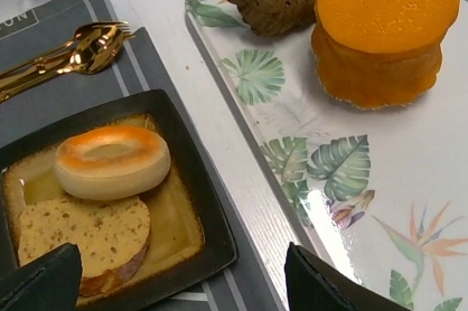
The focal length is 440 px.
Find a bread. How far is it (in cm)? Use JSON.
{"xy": [109, 233], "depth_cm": 36.0}
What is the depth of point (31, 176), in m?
0.42
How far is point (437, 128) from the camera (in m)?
0.39
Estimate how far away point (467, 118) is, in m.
0.39
